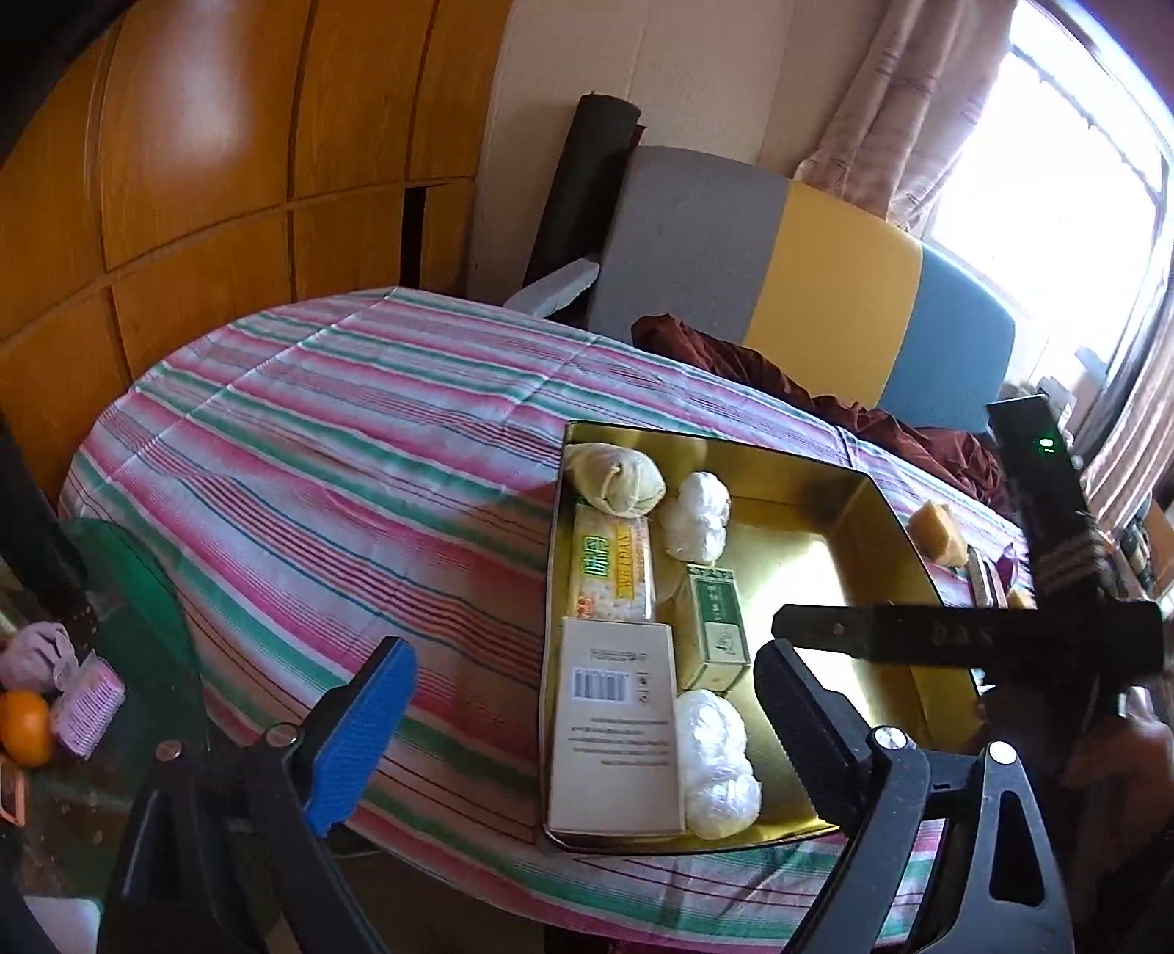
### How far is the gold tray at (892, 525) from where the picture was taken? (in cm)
Somewhere near 30.7 cm.

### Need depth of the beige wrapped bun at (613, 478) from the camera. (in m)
Depth: 0.274 m.

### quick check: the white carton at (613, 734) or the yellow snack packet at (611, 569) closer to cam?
The white carton is nearer the lens.

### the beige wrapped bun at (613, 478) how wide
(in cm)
Best guess: 4.5 cm.

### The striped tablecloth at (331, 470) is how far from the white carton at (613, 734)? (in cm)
roughly 28.5 cm

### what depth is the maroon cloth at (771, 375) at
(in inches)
Estimated at 24.0 in.

